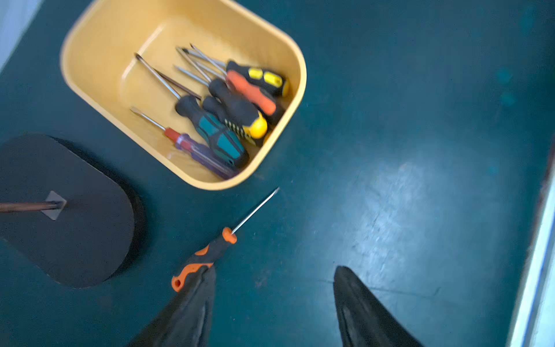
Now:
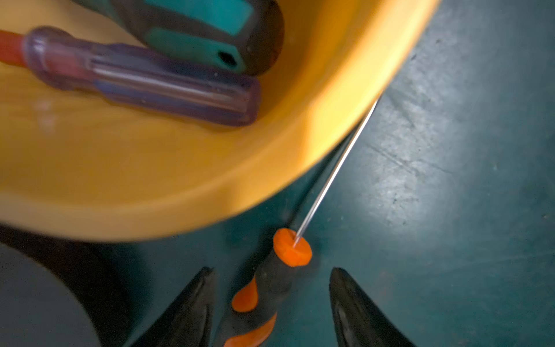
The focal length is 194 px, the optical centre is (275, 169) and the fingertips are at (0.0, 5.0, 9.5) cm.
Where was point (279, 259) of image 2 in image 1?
[223, 237]
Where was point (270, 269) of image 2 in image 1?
[217, 240]
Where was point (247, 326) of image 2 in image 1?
[198, 260]
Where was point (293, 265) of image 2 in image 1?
[228, 241]
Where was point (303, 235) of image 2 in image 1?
[235, 232]
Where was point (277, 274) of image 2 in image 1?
[220, 243]
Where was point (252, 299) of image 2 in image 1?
[204, 251]
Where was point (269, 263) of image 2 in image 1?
[218, 238]
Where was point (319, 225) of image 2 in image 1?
[242, 231]
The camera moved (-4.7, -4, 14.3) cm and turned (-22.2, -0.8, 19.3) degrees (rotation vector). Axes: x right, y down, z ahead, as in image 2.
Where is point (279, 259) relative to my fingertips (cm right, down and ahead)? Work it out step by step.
Same point in image 1: (223, 237)
Lens distortion: small
Without the rotation = (223, 237) rotated by (22.2, 0.8, -19.3) degrees = (241, 172)
Disparity in y = 172 - 259 = -87 px
Pixels from centre = 172 - 169 = 3 px
Depth = (focal length × move down - pixels from centre × move ahead) / disparity = (194 × (-4) - 3 × 14.3) / (-87) = (-776 - 42.9) / (-87) = -818.9 / (-87) = 9.4 cm
Right of the camera ≈ 0.2 cm
Down from the camera ≈ 4.1 cm
From the fingertips = (right, down, depth) - fingertips = (0.2, 4.1, 9.4) - (0.0, 5.0, 9.5) = (0.2, -0.9, -0.1) cm
Between the fingers? yes
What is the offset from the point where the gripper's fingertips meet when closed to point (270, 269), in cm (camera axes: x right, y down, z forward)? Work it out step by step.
Same point in image 1: (217, 240)
Lens distortion: small
Without the rotation = (217, 240) rotated by (22.2, 0.8, -19.3) degrees = (237, 176)
Disparity in y = 176 - 269 = -93 px
Pixels from centre = 176 - 169 = 7 px
Depth = (focal length × move down - pixels from centre × move ahead) / disparity = (194 × (-4) - 7 × 14.3) / (-93) = (-776 - 100.1) / (-93) = -876.1 / (-93) = 9.4 cm
Right of the camera ≈ -0.2 cm
Down from the camera ≈ 4.5 cm
From the fingertips = (right, down, depth) - fingertips = (-0.2, 4.5, 9.4) - (0.0, 5.0, 9.5) = (-0.2, -0.5, -0.1) cm
Between the fingers? yes
